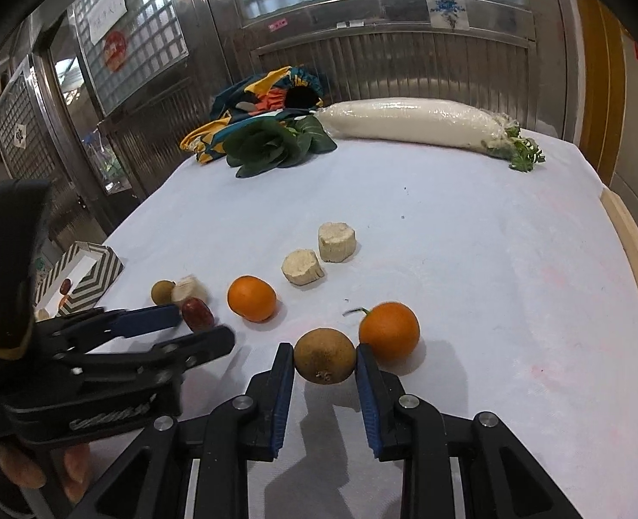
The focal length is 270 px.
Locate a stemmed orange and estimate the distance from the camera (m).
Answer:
(389, 332), 0.120 m

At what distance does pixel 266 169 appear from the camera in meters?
0.364

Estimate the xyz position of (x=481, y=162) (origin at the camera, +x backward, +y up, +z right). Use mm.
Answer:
(-280, 131, 208)

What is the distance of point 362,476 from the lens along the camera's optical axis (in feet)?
0.305

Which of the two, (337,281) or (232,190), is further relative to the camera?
(232,190)

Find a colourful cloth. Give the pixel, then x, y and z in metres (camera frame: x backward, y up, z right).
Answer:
(266,96), at (-0.502, 0.366, -0.115)

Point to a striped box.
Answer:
(81,276)

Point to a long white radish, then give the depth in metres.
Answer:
(412,122), 0.320 metres

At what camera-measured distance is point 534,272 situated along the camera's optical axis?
15.2cm

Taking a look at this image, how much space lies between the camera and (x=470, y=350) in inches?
5.03

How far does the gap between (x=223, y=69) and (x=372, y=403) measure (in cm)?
77.8

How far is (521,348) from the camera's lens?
11.8 cm

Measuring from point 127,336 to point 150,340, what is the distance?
0.037 metres

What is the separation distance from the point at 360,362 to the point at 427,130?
1.109ft

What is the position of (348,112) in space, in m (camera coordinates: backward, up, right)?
(-0.362, 0.228, 0.044)

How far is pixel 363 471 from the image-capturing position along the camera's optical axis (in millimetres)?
95

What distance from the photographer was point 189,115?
2.254 feet

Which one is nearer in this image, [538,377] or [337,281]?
[538,377]

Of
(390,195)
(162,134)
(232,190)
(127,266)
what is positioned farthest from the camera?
(162,134)

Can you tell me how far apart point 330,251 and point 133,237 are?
326 mm

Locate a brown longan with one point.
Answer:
(325, 356)

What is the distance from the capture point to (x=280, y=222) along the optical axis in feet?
0.848
